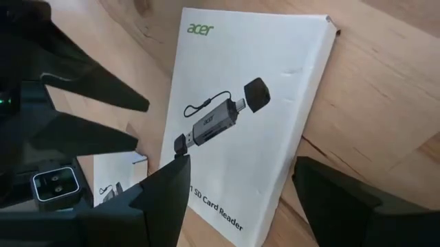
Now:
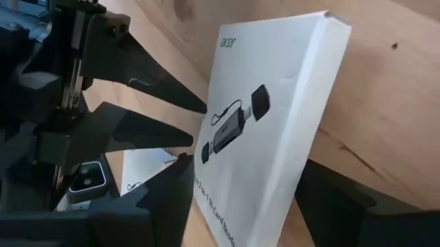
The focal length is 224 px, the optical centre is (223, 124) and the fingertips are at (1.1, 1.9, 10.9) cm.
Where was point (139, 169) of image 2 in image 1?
[110, 172]
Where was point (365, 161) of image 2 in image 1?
[318, 148]
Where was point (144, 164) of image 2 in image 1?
[115, 166]
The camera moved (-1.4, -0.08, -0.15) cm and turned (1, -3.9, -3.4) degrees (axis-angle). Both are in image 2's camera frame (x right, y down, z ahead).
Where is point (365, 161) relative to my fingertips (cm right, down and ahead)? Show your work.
Same point in image 1: (318, 148)
Lens distortion: small
Corrected for the turn = (318, 148) rotated by (-1, 3.9, 3.4) degrees = (335, 159)
Shift in x = 335 - 365 = -30 px
Pixels from centre = 335 - 223 = 112 px
Depth = (focal length · move right - pixels from centre · move ahead) / shift = (224 · (-1.4) - 112 · (-0.15)) / (-30) = (-313.6 - (-16.8)) / (-30) = -296.8 / (-30) = 9.9 cm
Right of the camera = (x - centre x) · depth / focal length = (365 - 223) · 9.9 / 224 = 6.3 cm
Down from the camera = (y - centre y) · depth / focal length = (161 - 124) · 9.9 / 224 = 1.6 cm
Offset = (right, down, depth) - fingertips = (6.3, 1.6, 9.9) - (1.1, 1.9, 10.9) = (5.2, -0.3, -1.0) cm
Between the fingers? no
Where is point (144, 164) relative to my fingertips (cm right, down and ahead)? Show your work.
Same point in image 1: (115, 166)
Lens distortion: small, but the point shifts too little to triangulate reliably
Estimated depth ≈ 21.6 cm
Right of the camera = (x - centre x) · depth / focal length = (144 - 223) · 21.6 / 224 = -7.6 cm
Down from the camera = (y - centre y) · depth / focal length = (164 - 124) · 21.6 / 224 = 3.9 cm
Offset = (right, down, depth) - fingertips = (-7.6, 3.9, 21.6) - (1.1, 1.9, 10.9) = (-8.7, 2.0, 10.7) cm
Between the fingers? no
